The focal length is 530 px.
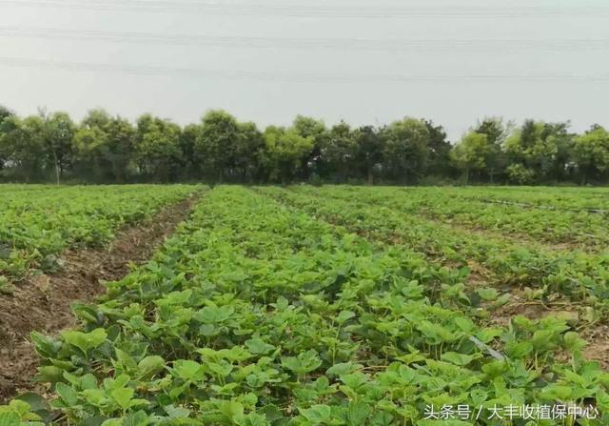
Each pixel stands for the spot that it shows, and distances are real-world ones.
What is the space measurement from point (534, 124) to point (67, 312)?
57267mm

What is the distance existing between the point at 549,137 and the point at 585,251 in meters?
48.5

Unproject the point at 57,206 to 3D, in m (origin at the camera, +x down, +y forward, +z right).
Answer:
(-0.16, 12.81, -5.93)

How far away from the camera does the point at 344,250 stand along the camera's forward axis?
659cm

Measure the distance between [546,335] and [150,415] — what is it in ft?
7.41

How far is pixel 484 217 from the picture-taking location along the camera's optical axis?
1383 centimetres

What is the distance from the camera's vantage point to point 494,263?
631 cm

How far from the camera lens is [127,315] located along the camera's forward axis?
3.52m

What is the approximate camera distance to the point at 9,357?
13.0 feet

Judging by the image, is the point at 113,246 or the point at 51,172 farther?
the point at 51,172

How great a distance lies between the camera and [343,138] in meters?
50.0

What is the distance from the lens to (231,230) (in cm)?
862

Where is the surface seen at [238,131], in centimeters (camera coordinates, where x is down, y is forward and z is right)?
(-767, 4997, -620)

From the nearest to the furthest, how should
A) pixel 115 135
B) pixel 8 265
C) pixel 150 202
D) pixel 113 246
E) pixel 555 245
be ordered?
1. pixel 8 265
2. pixel 113 246
3. pixel 555 245
4. pixel 150 202
5. pixel 115 135

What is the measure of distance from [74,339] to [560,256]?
5.54 meters

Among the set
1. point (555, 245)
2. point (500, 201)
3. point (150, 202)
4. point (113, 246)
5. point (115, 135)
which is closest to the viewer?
point (113, 246)

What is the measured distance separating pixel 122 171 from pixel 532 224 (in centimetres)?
4409

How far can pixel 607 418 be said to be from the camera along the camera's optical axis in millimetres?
2125

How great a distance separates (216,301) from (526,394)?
6.74ft

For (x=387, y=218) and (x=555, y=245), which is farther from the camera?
(x=387, y=218)

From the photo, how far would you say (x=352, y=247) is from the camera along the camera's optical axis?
21.9 feet

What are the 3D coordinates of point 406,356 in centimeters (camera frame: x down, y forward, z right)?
(73, 271, 52)

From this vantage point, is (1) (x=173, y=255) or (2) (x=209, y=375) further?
(1) (x=173, y=255)
